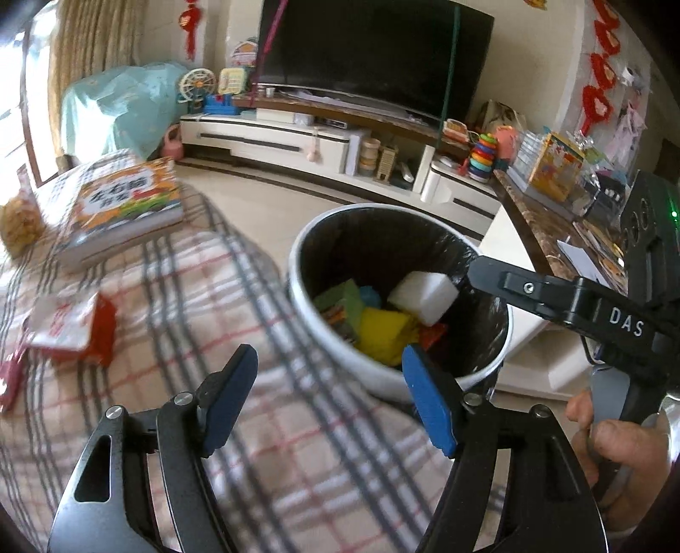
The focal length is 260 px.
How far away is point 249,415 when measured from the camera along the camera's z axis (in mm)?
136

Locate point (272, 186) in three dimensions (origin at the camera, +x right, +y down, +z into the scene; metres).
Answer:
(-0.291, -0.496, 1.312)

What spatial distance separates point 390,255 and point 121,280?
0.913 ft

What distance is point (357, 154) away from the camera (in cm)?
117.9

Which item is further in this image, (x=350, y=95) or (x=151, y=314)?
(x=350, y=95)

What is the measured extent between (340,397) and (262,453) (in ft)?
0.18

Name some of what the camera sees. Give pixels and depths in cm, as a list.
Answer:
- trash bin (298, 272): 18.3 cm
- big book (123, 209): 22.0 cm
- plaid blanket (264, 426): 13.4 cm

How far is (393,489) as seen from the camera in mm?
110

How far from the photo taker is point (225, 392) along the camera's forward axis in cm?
7.8

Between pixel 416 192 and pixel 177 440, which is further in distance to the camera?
pixel 416 192

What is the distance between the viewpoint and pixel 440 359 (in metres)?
0.25

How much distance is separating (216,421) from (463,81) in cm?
141.7

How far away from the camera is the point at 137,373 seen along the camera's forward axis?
13.3 cm

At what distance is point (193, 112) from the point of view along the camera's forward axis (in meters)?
1.31

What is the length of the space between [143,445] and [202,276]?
0.499 ft

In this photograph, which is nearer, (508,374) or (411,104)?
(508,374)

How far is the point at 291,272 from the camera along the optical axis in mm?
185

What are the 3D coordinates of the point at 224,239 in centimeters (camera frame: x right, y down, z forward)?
(-9.5, -3.8, 22.7)
